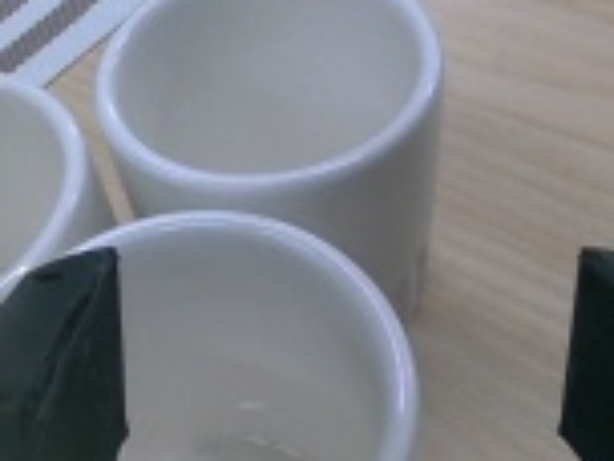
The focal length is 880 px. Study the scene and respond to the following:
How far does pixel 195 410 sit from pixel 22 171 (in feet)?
0.191

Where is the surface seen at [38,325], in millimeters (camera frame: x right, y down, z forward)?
(-26, 9, 83)

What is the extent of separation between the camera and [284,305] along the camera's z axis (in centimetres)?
13.8

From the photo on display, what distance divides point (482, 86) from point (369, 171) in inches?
4.59

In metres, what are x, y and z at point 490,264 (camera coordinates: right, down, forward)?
(0.044, 0.008, 0.212)

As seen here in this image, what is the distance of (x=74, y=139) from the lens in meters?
0.151

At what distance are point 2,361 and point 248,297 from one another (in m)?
0.067

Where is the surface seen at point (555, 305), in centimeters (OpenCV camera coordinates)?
(5.7, 1.7, 20.3)

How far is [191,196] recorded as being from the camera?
14.4cm

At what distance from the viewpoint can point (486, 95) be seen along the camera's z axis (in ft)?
0.813

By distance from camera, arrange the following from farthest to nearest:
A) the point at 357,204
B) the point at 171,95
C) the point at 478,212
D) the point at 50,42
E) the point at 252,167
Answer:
the point at 50,42 > the point at 478,212 > the point at 252,167 > the point at 171,95 > the point at 357,204

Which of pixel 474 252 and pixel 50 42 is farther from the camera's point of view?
pixel 50 42

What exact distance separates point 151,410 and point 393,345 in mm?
61

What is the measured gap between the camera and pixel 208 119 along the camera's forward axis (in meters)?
0.187

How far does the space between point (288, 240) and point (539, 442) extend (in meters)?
0.083

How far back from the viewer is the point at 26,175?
17.2cm

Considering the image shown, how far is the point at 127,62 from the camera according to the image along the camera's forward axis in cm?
16.5

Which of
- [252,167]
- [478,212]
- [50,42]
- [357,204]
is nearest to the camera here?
[357,204]

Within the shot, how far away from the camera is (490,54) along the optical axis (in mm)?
258

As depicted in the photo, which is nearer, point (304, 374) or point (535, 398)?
point (304, 374)

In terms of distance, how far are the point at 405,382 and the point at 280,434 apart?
0.062 metres

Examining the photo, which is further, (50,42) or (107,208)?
(50,42)

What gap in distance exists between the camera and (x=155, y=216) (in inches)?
5.97
